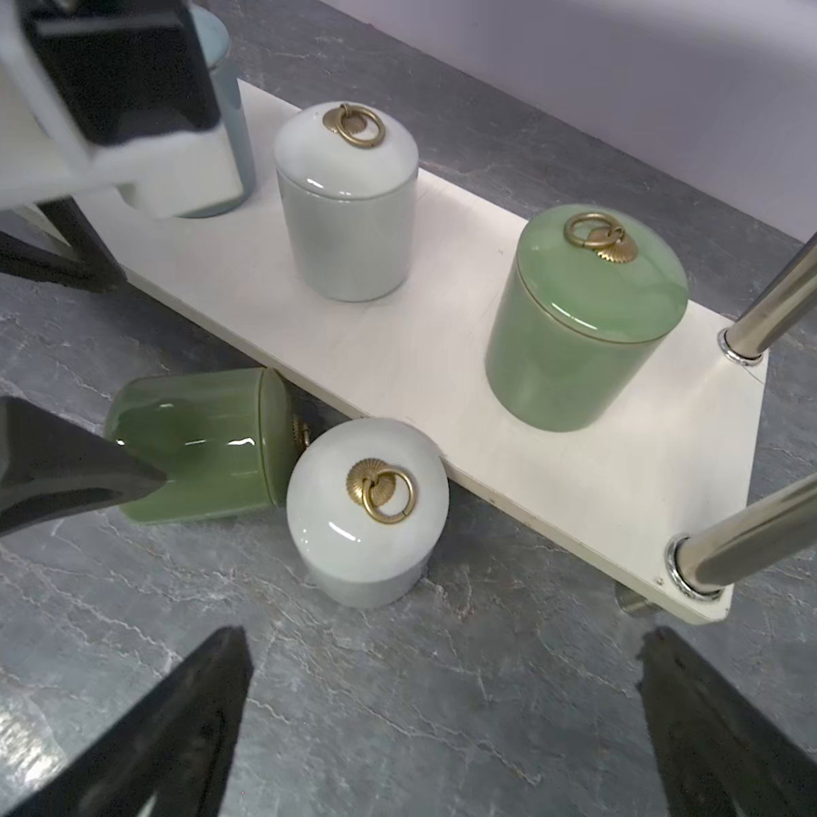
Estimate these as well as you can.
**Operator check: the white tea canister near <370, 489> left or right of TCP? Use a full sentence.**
Relative to the gripper, the white tea canister near <370, 489> is on the left.

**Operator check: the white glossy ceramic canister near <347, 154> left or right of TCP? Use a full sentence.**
Relative to the gripper, the white glossy ceramic canister near <347, 154> is on the left.

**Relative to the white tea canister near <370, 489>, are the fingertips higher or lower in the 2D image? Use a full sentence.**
The fingertips are lower in the 2D image.

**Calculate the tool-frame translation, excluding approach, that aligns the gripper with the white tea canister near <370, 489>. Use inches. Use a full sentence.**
To center the white tea canister near <370, 489> on the tool axis, the gripper moves 1.2 inches to the left and 1.4 inches down.

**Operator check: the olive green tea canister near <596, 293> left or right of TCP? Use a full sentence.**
Relative to the gripper, the olive green tea canister near <596, 293> is on the right.

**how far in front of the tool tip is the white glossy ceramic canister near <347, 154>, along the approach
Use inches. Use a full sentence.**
The forward distance from the fingertips along the gripper's axis to the white glossy ceramic canister near <347, 154> is 7.4 inches.

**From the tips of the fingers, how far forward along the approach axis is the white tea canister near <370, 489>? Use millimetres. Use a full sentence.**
Along the gripper's pointing direction, the white tea canister near <370, 489> lies ahead of the fingertips by 100 millimetres.

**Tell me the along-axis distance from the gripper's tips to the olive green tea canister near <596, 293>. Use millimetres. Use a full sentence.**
Only counting the approach direction, the olive green tea canister near <596, 293> is forward of the fingertip plane by 129 millimetres.

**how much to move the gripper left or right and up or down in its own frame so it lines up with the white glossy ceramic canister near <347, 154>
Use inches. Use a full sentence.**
The alignment correction needed for the white glossy ceramic canister near <347, 154> in the gripper's own frame is 1.9 inches to the left and 3.4 inches up.

